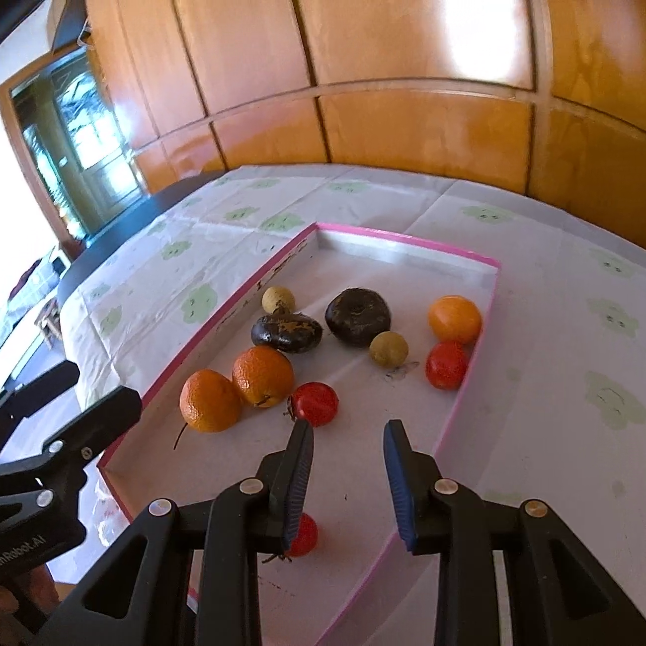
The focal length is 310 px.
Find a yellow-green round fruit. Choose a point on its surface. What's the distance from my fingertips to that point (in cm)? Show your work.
Where the fingertips would meet: at (351, 430), depth ≈ 12.9 cm
Yellow-green round fruit: at (388, 351), depth ≈ 19.7 cm
Ahead = object depth - fingertip depth = 19.7 - 12.9 = 6.8 cm
Right of the fingertips ≈ 2.5 cm
Down from the fingertips ≈ -3.3 cm
Distance = √(ahead² + right² + down²) = √(6.8² + 2.5² + (-3.3)²) = 8.0 cm
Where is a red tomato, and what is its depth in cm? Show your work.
Position in the image: (446, 362)
Opposite edges: (446, 341), (446, 389)
Apparent span = 389 - 341 = 48 px
Actual span ≈ 3.0 cm
Distance from the camera = focal length · actual span / apparent span = 310 · 3.0 / 48 = 19.4 cm
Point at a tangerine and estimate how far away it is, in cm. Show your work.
Position in the image: (261, 371)
Opposite edges: (247, 349), (279, 401)
Apparent span = √((279 - 247)² + (401 - 349)²) = 61 px
Actual span ≈ 3.8 cm
Distance from the camera = focal length · actual span / apparent span = 310 · 3.8 / 61 = 19.3 cm
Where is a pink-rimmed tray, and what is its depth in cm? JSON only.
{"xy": [305, 595], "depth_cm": 12.5}
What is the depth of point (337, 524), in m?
0.15
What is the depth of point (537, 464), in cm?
15.4
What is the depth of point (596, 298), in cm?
22.6
